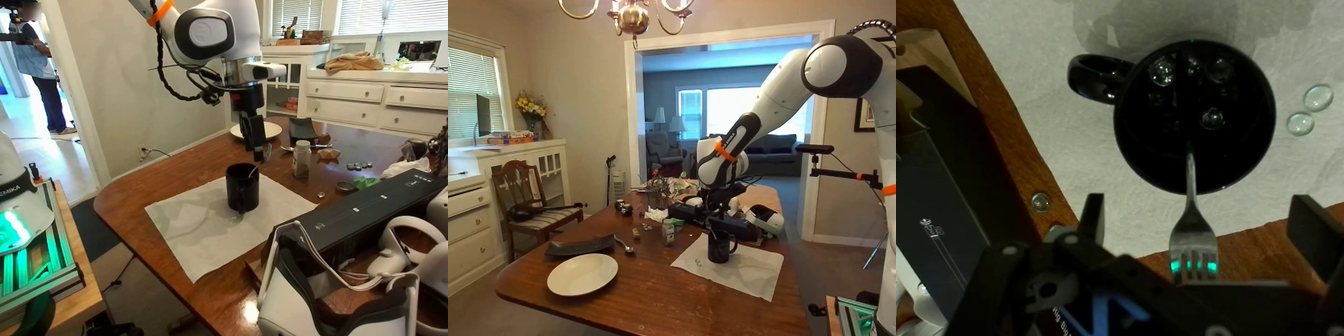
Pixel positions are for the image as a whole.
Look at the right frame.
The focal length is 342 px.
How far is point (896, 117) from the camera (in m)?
0.298
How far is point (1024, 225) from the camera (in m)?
0.317
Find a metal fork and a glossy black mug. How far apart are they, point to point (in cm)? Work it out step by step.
Metal fork: pixel (1193, 231), depth ≈ 17.2 cm
Glossy black mug: pixel (1147, 156), depth ≈ 19.9 cm
Gap in the image plane ≈ 4.4 cm
Depth gap = 19.9 - 17.2 = 2.7 cm
Distance = √(gap in the image plane² + depth gap²) = √(4.4² + 2.7²) = 5.2 cm
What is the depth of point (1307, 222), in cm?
14.4
